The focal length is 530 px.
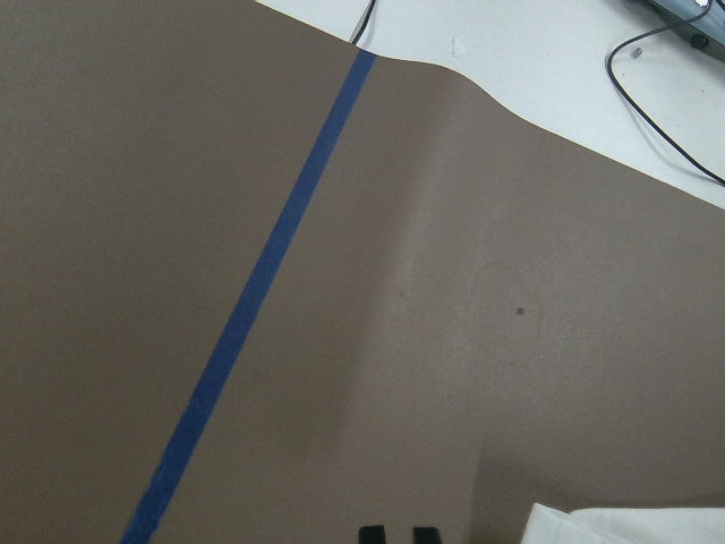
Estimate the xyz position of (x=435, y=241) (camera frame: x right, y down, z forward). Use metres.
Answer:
(0.036, -0.017, 0.263)

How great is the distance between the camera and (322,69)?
289 millimetres

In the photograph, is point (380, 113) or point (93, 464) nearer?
point (93, 464)

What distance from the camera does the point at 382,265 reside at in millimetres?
252

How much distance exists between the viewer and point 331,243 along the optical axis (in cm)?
25.0

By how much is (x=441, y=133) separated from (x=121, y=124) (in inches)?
6.41

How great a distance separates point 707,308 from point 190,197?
275 mm

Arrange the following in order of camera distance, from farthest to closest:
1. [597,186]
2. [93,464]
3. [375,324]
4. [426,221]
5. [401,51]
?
[401,51]
[597,186]
[426,221]
[375,324]
[93,464]

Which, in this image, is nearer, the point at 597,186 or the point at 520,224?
the point at 520,224

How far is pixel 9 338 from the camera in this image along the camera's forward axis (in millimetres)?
204

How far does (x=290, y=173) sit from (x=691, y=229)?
0.759 feet

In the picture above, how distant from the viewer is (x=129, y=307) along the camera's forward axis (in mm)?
219

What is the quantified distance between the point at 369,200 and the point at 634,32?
432mm

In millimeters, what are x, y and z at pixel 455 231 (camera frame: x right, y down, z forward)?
(47, -22, 268)

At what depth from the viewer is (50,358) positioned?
20.5 centimetres

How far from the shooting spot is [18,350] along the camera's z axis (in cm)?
20.4

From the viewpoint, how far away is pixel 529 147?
300 mm

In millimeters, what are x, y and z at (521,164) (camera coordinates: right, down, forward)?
(88, -61, 294)

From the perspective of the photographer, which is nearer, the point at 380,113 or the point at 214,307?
the point at 214,307

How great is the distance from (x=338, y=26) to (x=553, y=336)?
32.3 centimetres

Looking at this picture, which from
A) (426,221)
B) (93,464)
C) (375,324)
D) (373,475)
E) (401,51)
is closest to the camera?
(93,464)

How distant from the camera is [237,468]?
0.673 ft

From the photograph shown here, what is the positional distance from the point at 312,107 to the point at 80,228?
12.7 cm
